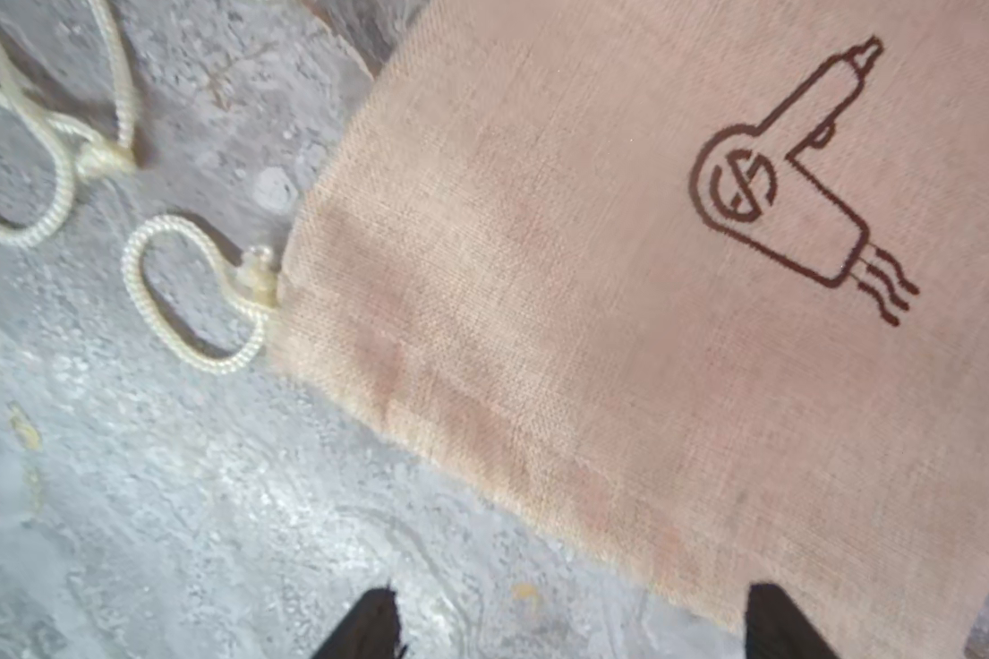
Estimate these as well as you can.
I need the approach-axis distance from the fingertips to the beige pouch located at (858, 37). Approximately 10.8 centimeters.
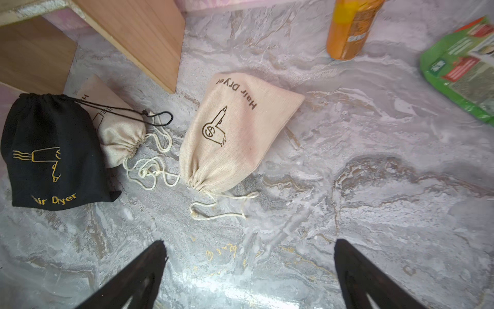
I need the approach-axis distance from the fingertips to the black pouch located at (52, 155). Approximately 21.9 centimeters.
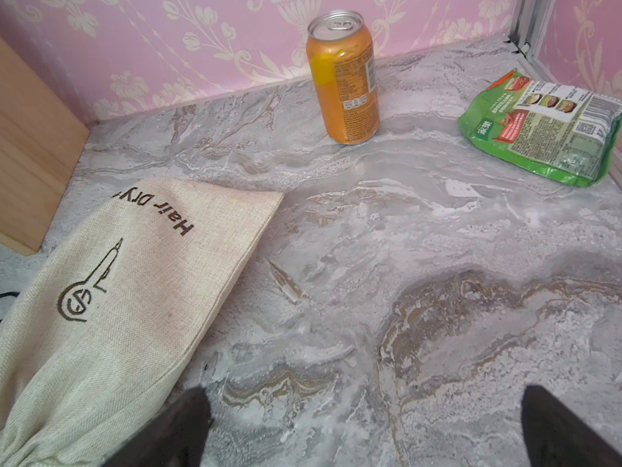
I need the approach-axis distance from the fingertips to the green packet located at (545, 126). Approximately 27.0 centimeters.
